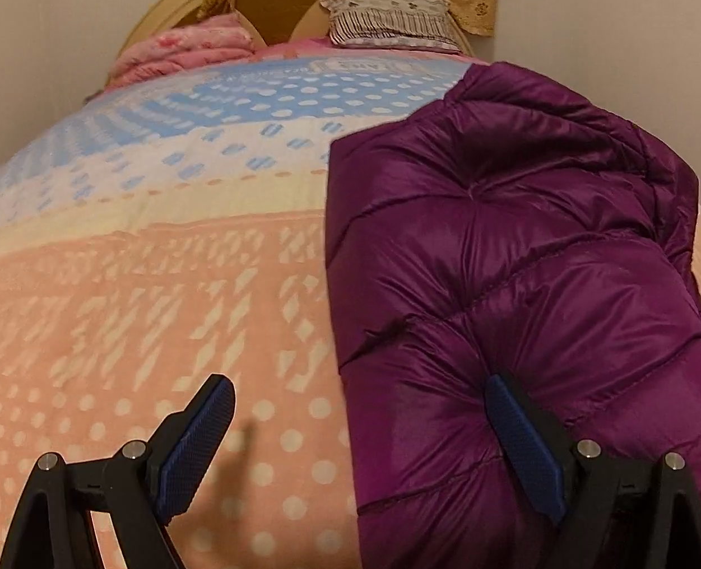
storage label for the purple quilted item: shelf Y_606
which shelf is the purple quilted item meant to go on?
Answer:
shelf Y_606
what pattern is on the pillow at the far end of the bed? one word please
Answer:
stripes
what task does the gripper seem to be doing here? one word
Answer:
folding
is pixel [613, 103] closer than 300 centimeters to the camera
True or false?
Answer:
true
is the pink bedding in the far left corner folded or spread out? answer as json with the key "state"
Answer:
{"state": "folded"}
